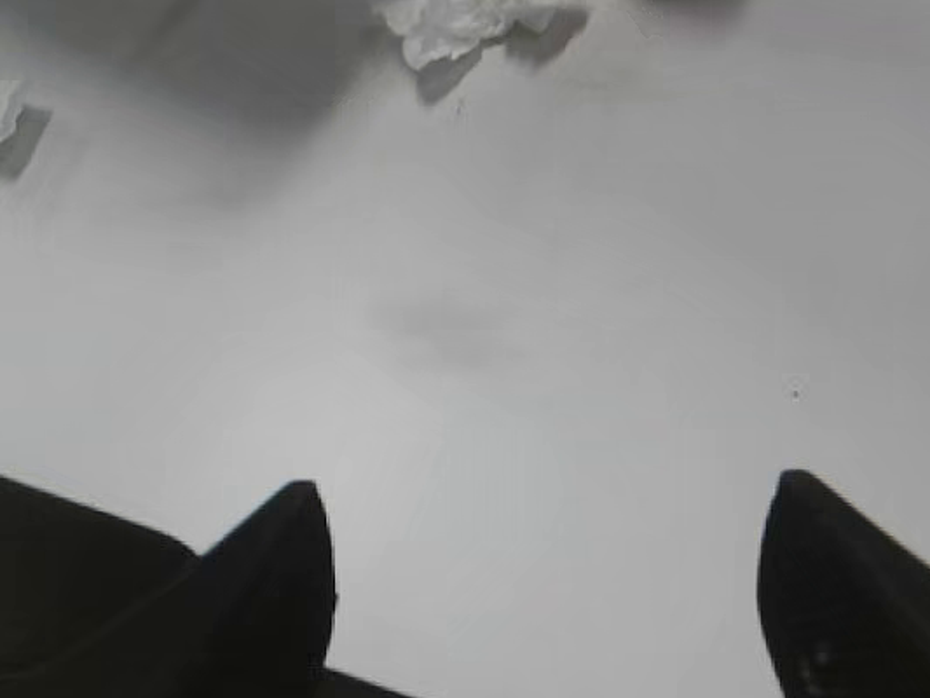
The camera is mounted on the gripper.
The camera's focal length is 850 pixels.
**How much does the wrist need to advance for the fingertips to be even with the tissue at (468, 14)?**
12.9 inches in the pointing direction.

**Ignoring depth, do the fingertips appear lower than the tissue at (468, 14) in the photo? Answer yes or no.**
Yes.

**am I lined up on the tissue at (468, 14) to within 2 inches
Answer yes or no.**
No

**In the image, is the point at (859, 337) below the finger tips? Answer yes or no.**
No.

